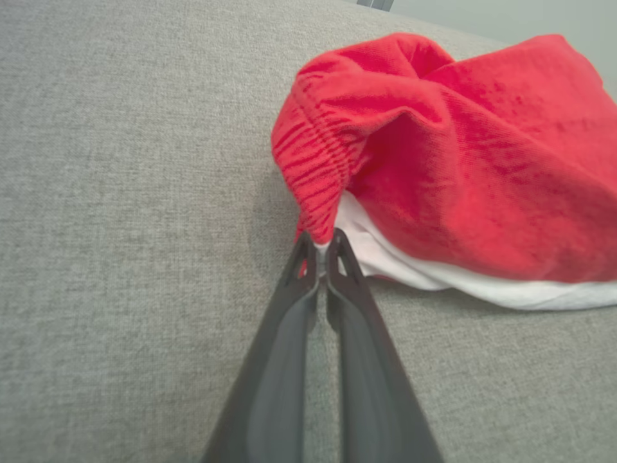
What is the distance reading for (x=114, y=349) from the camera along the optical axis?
91mm

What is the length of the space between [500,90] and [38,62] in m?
0.20

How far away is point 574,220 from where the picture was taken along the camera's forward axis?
0.340 feet

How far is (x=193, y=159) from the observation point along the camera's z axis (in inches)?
5.17

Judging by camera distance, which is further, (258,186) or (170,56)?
(170,56)

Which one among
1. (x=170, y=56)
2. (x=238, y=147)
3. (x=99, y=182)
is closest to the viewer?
(x=99, y=182)

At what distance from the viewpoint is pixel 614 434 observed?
0.12m

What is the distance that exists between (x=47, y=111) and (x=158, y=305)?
0.10 m

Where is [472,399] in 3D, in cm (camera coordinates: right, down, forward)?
(5.9, 6.0, 11.2)

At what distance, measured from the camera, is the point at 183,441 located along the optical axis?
0.09 meters

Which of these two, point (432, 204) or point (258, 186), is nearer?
point (432, 204)

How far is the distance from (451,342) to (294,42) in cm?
20.0

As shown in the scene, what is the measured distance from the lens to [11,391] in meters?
0.08

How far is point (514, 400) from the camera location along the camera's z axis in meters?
0.12

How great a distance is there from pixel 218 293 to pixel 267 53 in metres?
0.15

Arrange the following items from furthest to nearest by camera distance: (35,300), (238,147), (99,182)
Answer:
(238,147) → (99,182) → (35,300)

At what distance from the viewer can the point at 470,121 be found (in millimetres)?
94

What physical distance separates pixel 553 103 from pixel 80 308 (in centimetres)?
18.1

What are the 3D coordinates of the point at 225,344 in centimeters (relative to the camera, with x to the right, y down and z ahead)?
(-2.6, 3.5, 10.0)

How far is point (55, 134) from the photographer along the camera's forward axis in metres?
0.12

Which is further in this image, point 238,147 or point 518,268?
point 238,147

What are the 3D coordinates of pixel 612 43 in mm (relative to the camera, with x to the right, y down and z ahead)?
(757, -467, 712)

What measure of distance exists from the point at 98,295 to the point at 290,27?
21.1cm
